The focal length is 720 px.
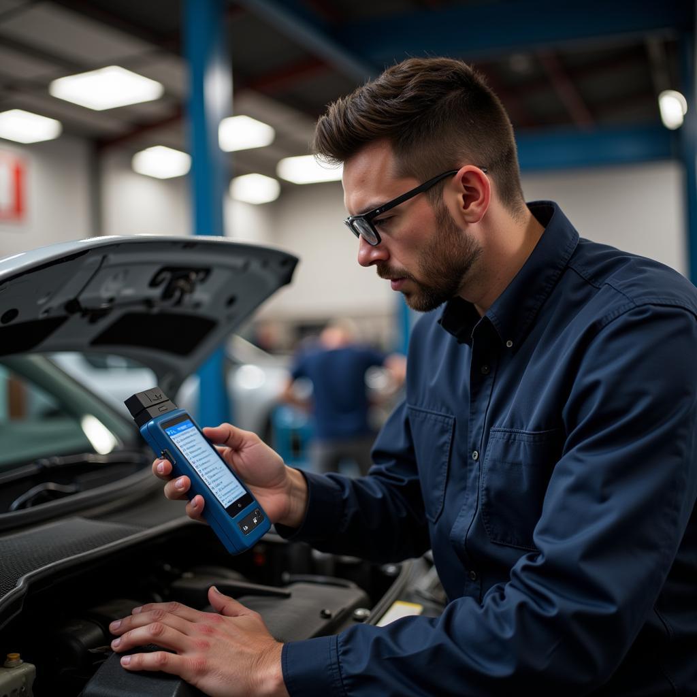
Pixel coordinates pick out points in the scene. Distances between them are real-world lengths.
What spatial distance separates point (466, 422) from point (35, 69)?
7286 mm

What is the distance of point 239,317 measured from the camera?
1840 millimetres

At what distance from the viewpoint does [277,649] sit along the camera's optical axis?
1.08 metres

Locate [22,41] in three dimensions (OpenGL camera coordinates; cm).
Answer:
(-294, 277, -650)

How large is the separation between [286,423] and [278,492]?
5.02 metres

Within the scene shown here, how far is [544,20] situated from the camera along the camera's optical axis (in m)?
4.98

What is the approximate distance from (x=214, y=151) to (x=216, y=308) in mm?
2421

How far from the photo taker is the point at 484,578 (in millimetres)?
1258

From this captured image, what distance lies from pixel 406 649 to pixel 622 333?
0.55 m

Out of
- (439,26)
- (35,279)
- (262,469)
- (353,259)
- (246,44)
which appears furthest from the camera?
(353,259)

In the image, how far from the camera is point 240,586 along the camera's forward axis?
1476mm

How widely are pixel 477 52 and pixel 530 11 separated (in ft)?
1.44

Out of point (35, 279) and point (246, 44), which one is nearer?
point (35, 279)

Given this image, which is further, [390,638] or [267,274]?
[267,274]

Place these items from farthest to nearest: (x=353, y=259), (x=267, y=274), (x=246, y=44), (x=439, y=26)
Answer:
(x=353, y=259) → (x=246, y=44) → (x=439, y=26) → (x=267, y=274)

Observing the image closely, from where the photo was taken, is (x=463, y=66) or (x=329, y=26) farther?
(x=329, y=26)

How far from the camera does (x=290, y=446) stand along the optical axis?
6562 mm

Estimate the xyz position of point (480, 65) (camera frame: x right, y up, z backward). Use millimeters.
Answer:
(1453, 3119, -7945)

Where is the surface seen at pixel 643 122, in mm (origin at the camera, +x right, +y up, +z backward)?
(4342, 3330, -10602)

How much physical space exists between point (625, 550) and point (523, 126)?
1051 cm

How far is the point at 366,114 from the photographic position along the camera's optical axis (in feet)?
4.21

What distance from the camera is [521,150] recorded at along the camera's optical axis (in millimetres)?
7367

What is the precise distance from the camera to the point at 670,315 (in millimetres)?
1062
